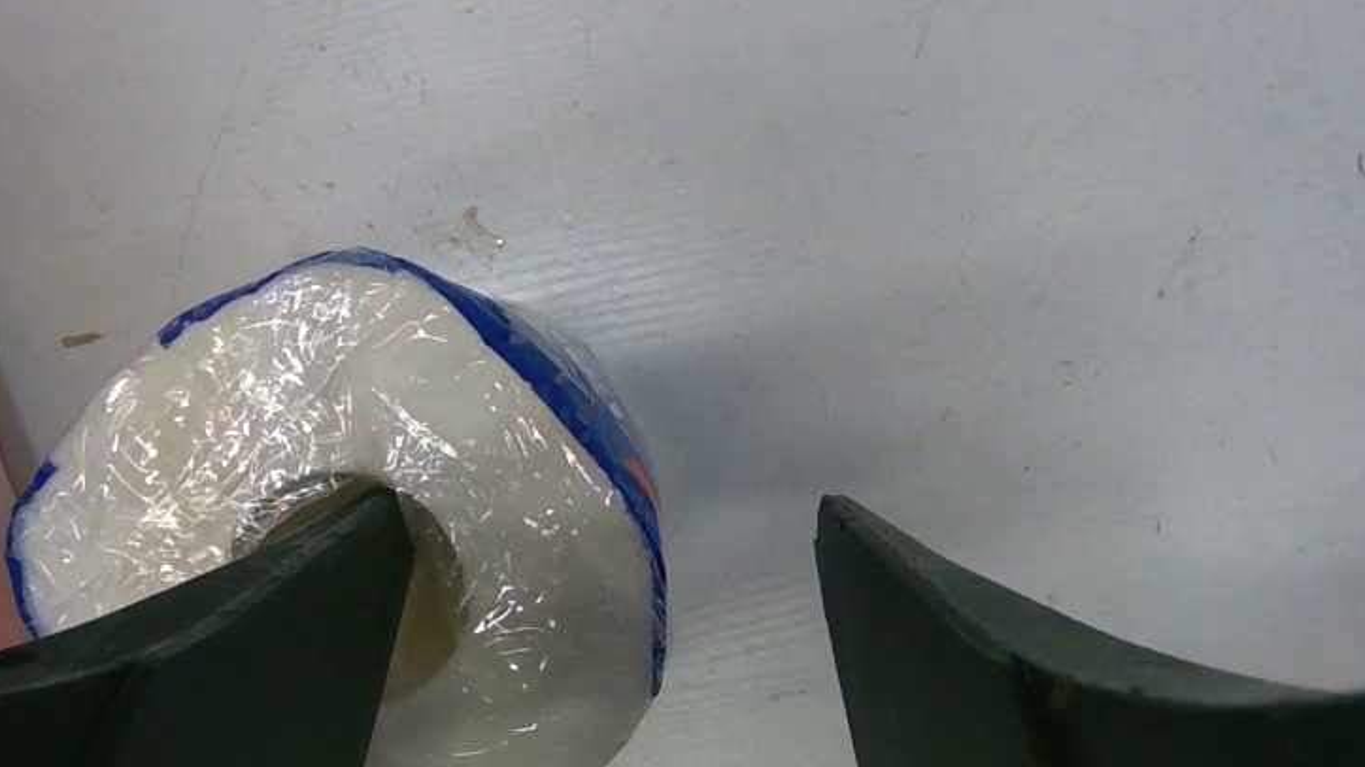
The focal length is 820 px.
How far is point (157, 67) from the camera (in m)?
0.239
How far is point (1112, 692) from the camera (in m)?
0.062
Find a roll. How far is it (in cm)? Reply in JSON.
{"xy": [352, 376], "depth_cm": 13.2}
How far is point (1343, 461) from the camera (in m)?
0.237
